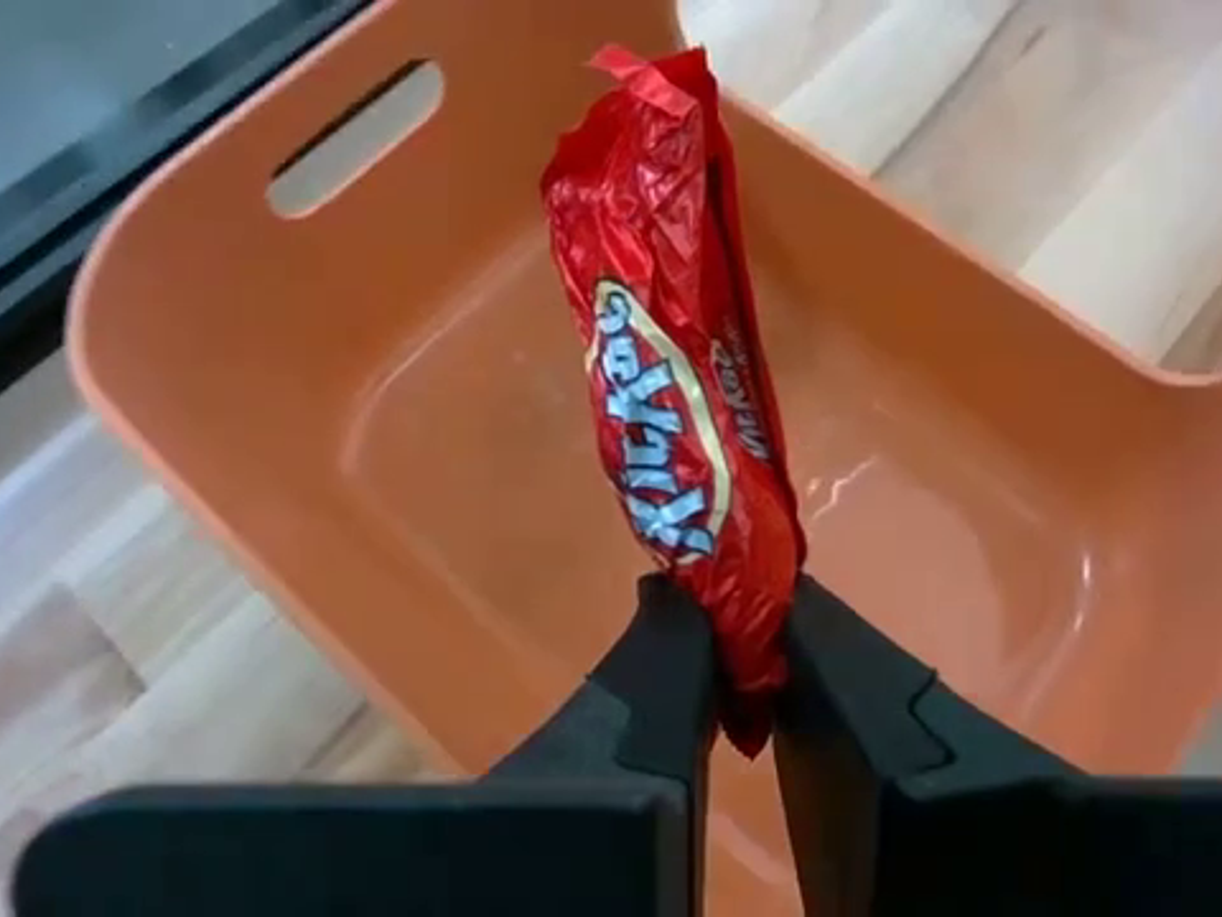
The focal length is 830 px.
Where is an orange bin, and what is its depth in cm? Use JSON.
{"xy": [1162, 513], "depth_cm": 16.8}
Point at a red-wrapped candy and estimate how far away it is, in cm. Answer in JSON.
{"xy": [691, 383], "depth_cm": 9.5}
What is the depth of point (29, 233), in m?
0.221
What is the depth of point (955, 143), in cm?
24.6
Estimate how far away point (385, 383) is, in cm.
21.4
